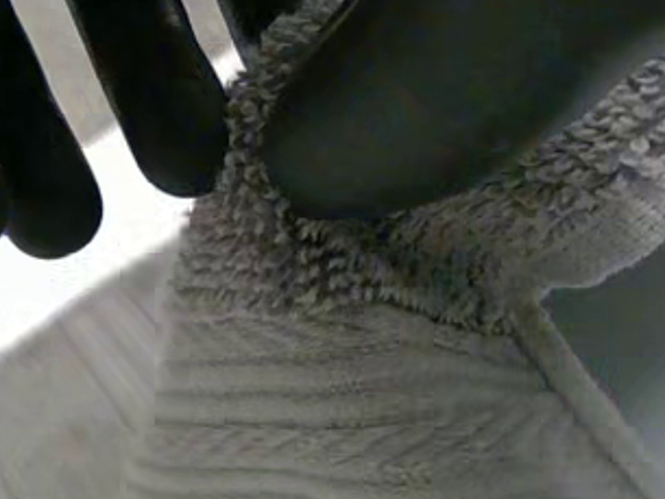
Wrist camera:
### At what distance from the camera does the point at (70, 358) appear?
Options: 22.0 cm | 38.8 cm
38.8 cm

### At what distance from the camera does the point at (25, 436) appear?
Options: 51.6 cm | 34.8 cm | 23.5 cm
34.8 cm

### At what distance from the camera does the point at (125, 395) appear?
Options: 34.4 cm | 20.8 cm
34.4 cm

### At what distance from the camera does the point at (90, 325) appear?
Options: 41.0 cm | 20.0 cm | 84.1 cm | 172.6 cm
41.0 cm

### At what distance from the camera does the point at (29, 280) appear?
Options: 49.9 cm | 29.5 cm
49.9 cm

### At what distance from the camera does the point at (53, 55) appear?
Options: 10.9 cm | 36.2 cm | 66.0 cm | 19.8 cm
66.0 cm

